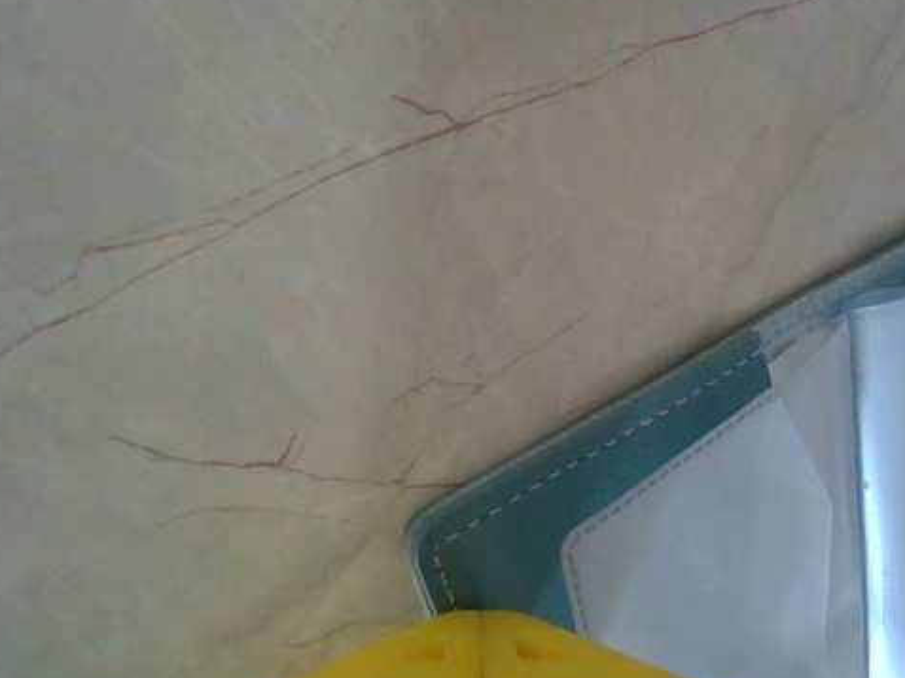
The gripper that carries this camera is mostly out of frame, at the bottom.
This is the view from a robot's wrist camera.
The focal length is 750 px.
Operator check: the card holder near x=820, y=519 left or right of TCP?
right

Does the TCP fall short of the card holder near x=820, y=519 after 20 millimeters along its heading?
yep

